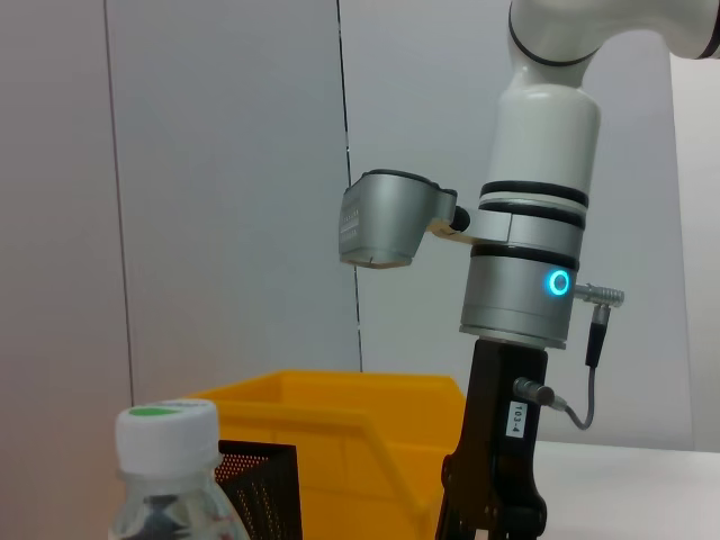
What would you say the width of the bottle cap is in centimetres? 3.1 cm.
Looking at this photo, what's the depth of the yellow bin in centimetres? 45.9 cm.
